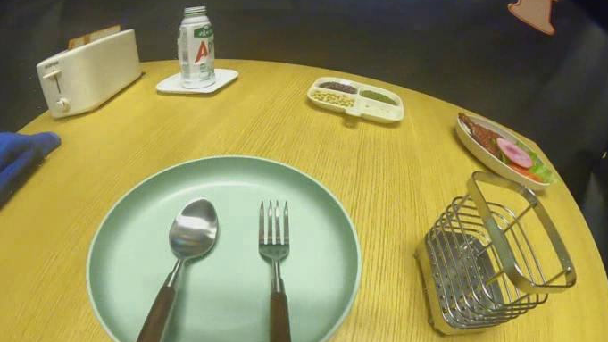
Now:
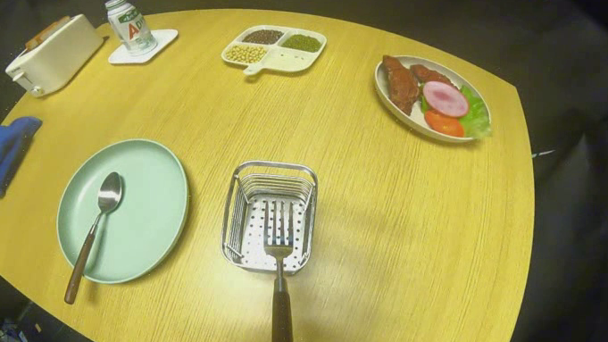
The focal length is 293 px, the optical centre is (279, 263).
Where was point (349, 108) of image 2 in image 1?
[454, 160]
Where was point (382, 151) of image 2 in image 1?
[499, 199]
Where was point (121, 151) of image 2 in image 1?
[205, 172]
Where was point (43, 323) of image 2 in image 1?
out of view
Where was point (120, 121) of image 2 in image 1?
[186, 147]
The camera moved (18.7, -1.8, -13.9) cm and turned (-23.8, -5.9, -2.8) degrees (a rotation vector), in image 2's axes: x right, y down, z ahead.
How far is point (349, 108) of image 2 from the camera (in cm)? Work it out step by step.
In image 1: (454, 160)
Lens distortion: too large to triangulate
Estimated depth ~ 35.5 cm
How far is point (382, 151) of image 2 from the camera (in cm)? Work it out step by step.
In image 1: (499, 199)
Lens distortion: too large to triangulate
Estimated depth ~ 34.4 cm
